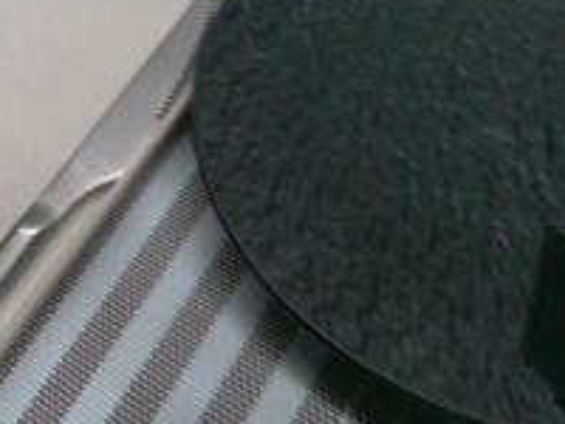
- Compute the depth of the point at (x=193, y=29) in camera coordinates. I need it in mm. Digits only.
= 240
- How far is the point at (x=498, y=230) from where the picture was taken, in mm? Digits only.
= 202
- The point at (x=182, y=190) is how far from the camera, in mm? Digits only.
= 212
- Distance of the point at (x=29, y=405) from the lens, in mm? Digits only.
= 175
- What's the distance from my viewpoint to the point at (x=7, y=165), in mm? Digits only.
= 209
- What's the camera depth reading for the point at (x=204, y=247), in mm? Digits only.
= 203
